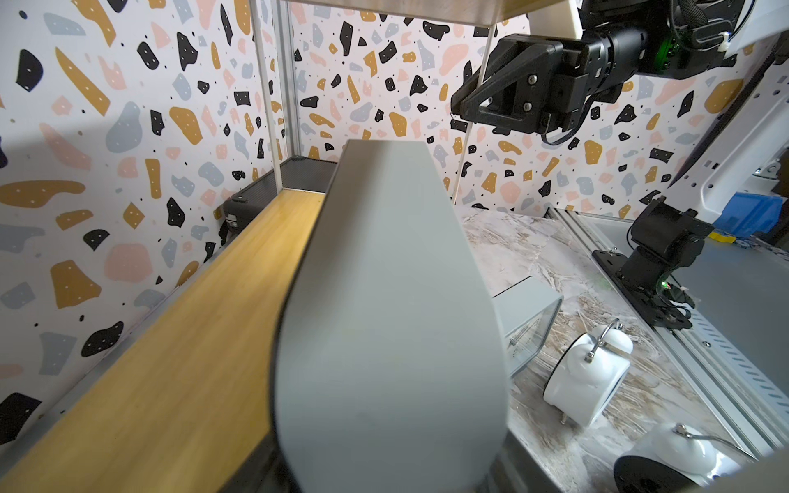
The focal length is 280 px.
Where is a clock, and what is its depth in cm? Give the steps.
Pixel: (587, 375)
Opposite edges: (562, 412), (620, 327)
Span in the image = sqrt((620 - 562)^2 + (412 - 327)^2) = 103 px
Actual span ≈ 10.2 cm
Depth = focal length * actual span / span in the image = 280 * 10.2 / 103 = 27.7 cm
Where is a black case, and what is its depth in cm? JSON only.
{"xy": [245, 204], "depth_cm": 49.4}
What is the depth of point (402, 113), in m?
0.698
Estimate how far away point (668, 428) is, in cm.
21.8
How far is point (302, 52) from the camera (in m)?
0.643
